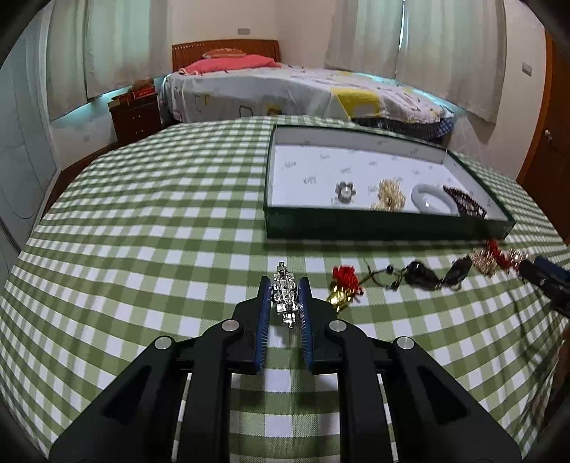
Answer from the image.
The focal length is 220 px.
the silver crystal hair clip at (284,297) depth (from camera):
120 millimeters.
the point at (327,307) depth (from camera):
87 millimeters.
the point at (463,170) depth (from camera):
277 millimeters.
the point at (267,204) depth (from camera):
161 millimeters.
